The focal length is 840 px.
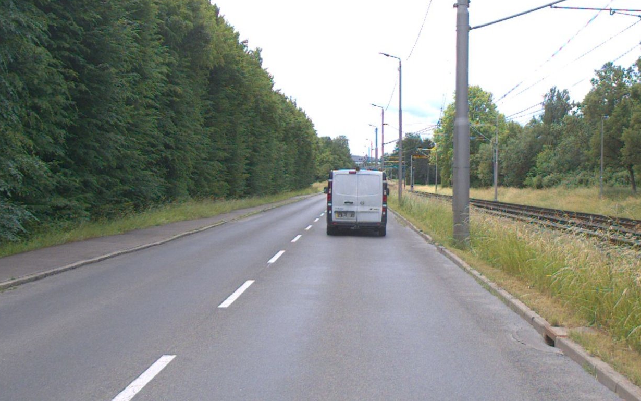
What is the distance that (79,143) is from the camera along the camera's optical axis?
2653 centimetres

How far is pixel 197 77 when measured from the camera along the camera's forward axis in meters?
46.5

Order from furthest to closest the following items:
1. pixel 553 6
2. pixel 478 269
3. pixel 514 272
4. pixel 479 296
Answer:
1. pixel 553 6
2. pixel 478 269
3. pixel 514 272
4. pixel 479 296

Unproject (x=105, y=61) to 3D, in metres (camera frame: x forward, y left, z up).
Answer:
(26.56, 6.65, 4.10)

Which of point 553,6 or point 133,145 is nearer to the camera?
point 553,6

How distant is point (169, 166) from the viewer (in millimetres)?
40741

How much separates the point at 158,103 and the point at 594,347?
31620 mm

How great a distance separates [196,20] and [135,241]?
2131 cm

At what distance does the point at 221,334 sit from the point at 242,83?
152 feet

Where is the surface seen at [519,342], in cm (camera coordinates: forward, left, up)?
(848, -203, -138)

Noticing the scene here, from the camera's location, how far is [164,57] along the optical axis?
120ft

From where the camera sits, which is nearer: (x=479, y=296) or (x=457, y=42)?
(x=479, y=296)

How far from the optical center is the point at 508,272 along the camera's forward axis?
14.0 metres

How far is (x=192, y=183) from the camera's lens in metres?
46.0

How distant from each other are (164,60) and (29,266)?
21.6m

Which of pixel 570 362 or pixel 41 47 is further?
pixel 41 47

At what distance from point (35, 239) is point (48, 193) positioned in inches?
120

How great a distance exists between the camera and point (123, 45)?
26969mm

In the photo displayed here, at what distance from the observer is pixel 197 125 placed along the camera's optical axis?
42.8m

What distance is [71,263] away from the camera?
1721cm

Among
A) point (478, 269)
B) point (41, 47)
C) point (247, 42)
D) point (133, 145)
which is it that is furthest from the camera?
point (247, 42)

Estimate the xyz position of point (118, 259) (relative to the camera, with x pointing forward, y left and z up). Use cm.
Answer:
(1887, 441, -122)

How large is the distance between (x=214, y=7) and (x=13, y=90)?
3473 cm
